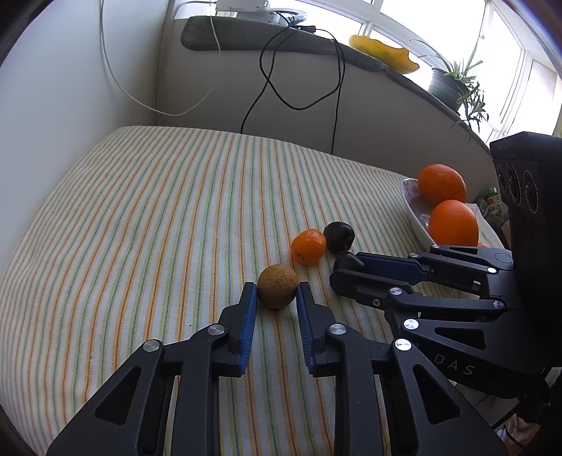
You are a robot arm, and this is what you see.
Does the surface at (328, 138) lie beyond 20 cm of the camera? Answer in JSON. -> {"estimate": true}
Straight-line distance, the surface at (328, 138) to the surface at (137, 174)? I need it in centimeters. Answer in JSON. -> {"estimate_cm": 42.6}
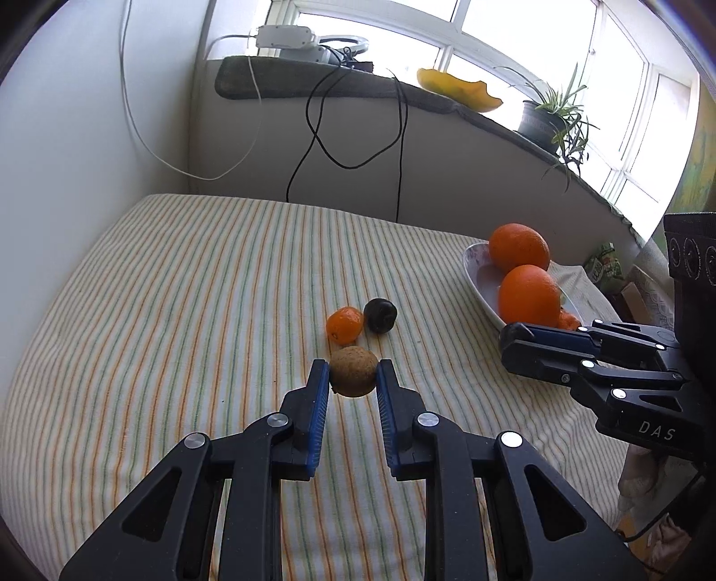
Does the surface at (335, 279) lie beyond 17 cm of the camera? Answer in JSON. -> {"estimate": true}
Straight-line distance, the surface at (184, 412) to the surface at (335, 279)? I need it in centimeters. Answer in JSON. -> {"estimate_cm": 16.0}
